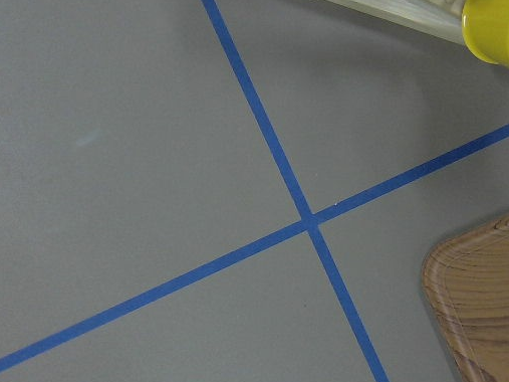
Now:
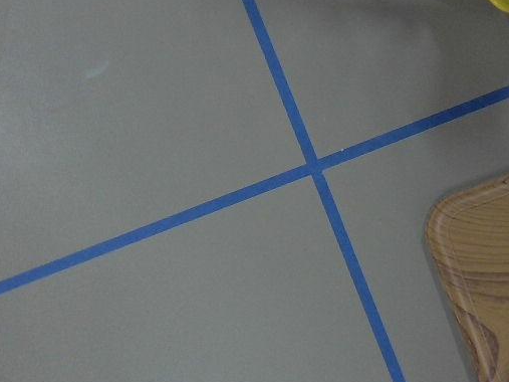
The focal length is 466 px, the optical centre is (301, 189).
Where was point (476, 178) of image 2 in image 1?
[468, 224]
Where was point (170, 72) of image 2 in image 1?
[160, 137]
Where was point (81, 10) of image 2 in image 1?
[68, 79]
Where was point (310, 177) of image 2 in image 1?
[306, 233]
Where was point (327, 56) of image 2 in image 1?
[316, 112]
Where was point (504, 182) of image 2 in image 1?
[495, 228]
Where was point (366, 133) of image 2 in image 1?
[359, 186]
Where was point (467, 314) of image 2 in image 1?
[467, 359]
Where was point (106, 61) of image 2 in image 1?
[96, 129]
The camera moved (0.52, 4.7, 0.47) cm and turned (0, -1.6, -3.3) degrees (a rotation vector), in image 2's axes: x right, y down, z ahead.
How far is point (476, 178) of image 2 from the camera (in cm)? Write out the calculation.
Match in image 1: (468, 224)
Lens distortion: small
Corrected for the turn = (468, 224) rotated by (0, 1.6, 3.3) degrees = (481, 234)
Parallax in y = 234 - 178 = 56 px
Pixels from centre = 234 - 189 = 45 px
Depth = (focal length · move down - pixels from centre · move ahead) / parallax = (466 · 4.7 - 45 · 0.47) / 56 = (2190.2 - 21.15) / 56 = 2169.05 / 56 = 38.7 cm
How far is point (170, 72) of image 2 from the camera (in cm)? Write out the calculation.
Match in image 1: (160, 137)
Lens distortion: small
Corrected for the turn = (160, 137) rotated by (0, 1.6, 3.3) degrees = (177, 130)
Parallax in y = 130 - 72 = 58 px
Pixels from centre = 130 - 189 = -59 px
Depth = (focal length · move down - pixels from centre · move ahead) / parallax = (466 · 4.7 - (-59) · 0.47) / 58 = (2190.2 - (-27.73)) / 58 = 2217.93 / 58 = 38.2 cm
